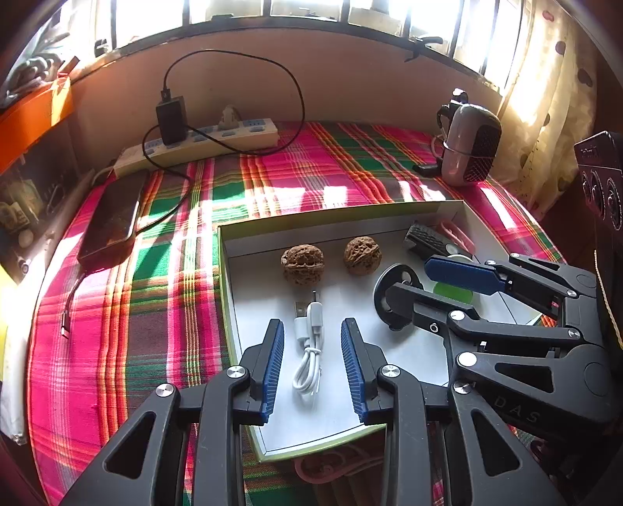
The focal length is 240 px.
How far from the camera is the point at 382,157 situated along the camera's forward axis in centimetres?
33.4

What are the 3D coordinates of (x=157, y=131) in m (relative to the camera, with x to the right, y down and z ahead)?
(-0.260, -0.225, 0.299)

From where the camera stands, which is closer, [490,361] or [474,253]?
[490,361]

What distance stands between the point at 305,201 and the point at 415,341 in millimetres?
163

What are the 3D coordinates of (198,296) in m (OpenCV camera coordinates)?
(-0.082, 0.023, 0.162)

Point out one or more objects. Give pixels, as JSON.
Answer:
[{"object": "patterned curtain", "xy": [545, 109]}]

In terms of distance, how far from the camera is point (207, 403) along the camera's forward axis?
6.0 cm

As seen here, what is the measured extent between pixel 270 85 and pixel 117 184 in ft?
0.99

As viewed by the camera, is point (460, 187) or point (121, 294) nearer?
point (121, 294)

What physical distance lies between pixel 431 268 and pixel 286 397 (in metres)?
0.13

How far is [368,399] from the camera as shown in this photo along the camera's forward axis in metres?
0.07

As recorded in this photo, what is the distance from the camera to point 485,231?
19.3 cm

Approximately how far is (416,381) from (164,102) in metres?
0.40

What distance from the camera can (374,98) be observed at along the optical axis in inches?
15.65

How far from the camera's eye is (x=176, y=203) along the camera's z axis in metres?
0.23

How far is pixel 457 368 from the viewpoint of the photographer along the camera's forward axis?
0.217 ft

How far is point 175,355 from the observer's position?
0.435 feet
